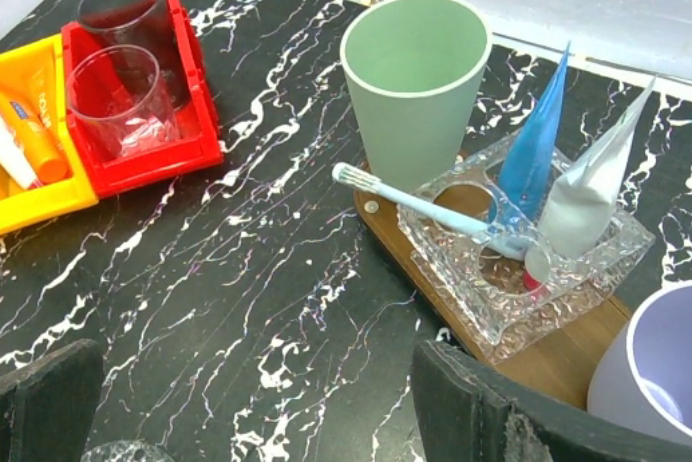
Input: Working rightmost-first in the camera view, which should be grasped before the other, the lilac cup seen at 668,368 or the slim toothbrush seen at 347,174?
Options: the slim toothbrush | the lilac cup
Output: the lilac cup
Input: From the camera's perspective, should a hand pushing the lilac cup seen at 668,368 sideways toward the gripper start on its left or right side?
Options: right | left
Output: right
Input: Trimming the image upward from its lower edge, which of the slim toothbrush seen at 347,174 or the matte green cup seen at 415,51 is the first to be trimmed off?
Options: the slim toothbrush | the matte green cup
Output: the slim toothbrush
